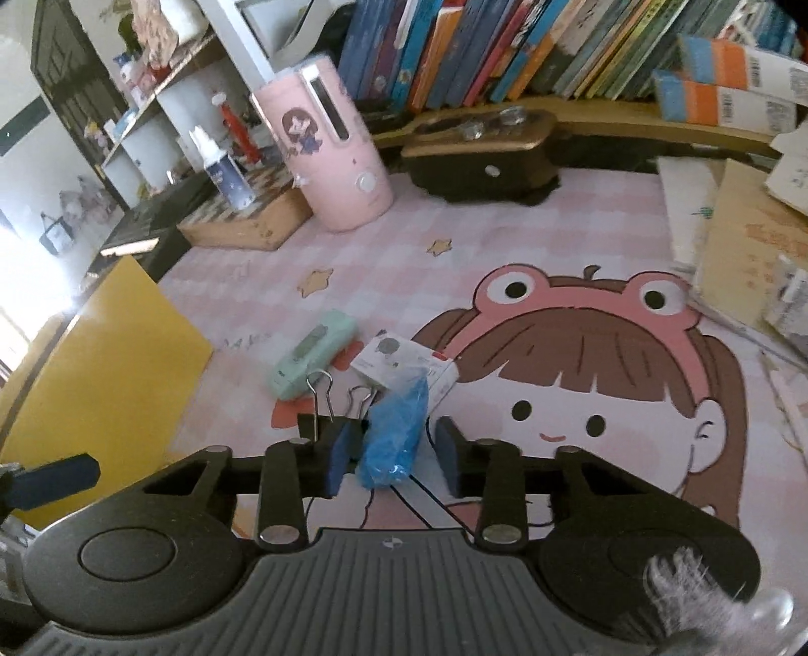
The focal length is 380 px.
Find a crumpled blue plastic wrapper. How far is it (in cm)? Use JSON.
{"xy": [394, 439], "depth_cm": 16.0}
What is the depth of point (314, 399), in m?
0.228
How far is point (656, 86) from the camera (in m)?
0.223
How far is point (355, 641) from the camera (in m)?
0.035
